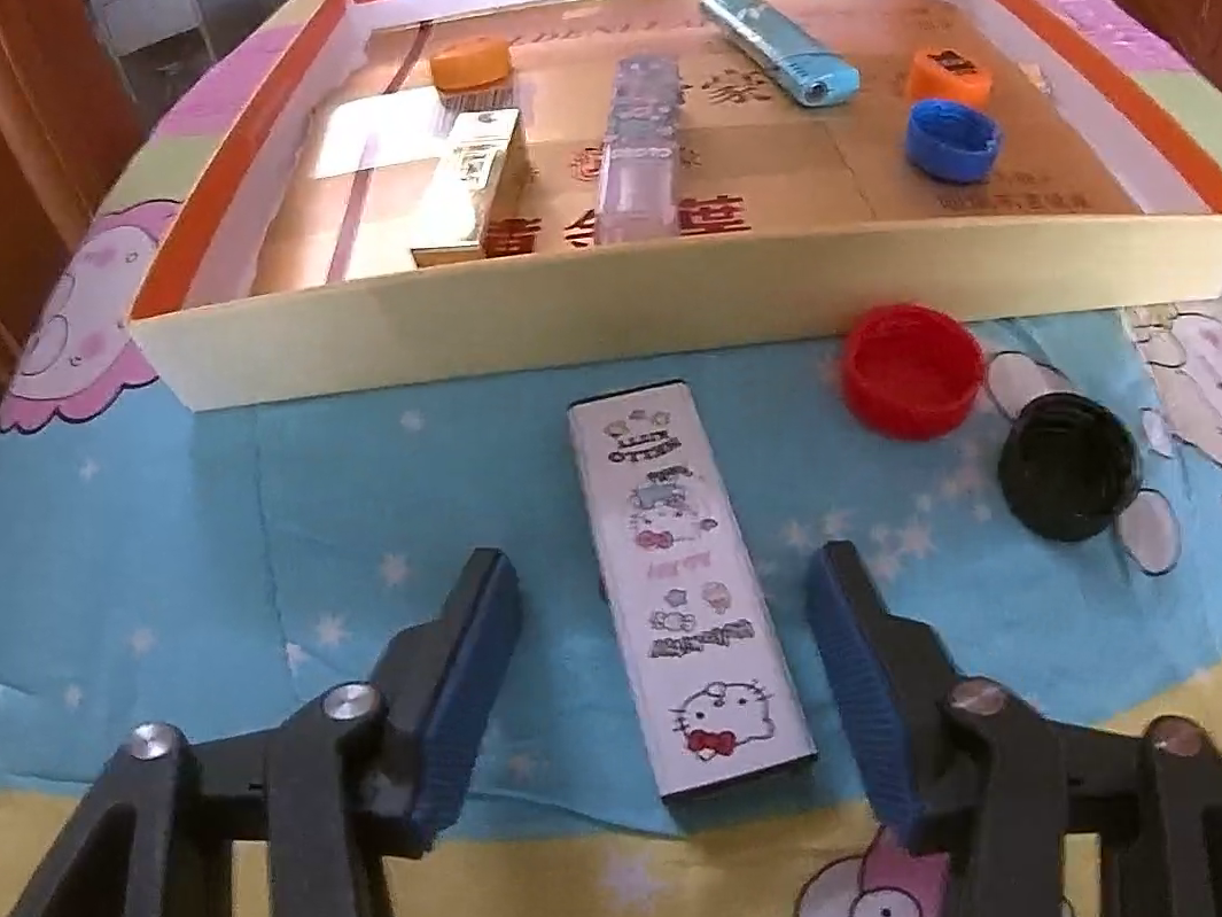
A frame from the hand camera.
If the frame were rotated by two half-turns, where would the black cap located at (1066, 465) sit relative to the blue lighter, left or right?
right
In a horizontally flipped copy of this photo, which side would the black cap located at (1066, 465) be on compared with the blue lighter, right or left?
left
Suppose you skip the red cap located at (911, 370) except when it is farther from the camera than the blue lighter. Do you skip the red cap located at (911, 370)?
yes
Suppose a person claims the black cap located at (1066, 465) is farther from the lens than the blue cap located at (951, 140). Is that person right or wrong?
wrong
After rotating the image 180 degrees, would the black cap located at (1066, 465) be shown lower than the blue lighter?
no
